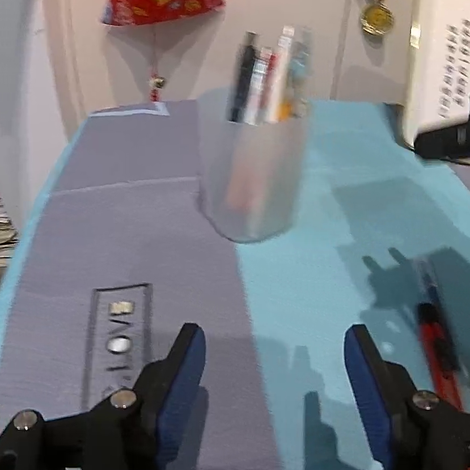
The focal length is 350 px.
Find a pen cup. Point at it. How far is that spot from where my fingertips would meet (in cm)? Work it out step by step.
Where the fingertips would meet: at (279, 335), depth ≈ 13.1 cm
Pen cup: at (250, 165), depth ≈ 20.7 cm
Ahead = object depth − fingertip depth = 20.7 − 13.1 = 7.6 cm
Right of the fingertips ≈ -1.8 cm
Down from the fingertips ≈ -8.3 cm
Straight-line distance = √(ahead² + right² + down²) = √(7.6² + (-1.8)² + (-8.3)²) = 11.4 cm
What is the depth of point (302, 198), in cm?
29.5
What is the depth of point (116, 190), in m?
0.282
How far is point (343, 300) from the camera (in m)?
0.223
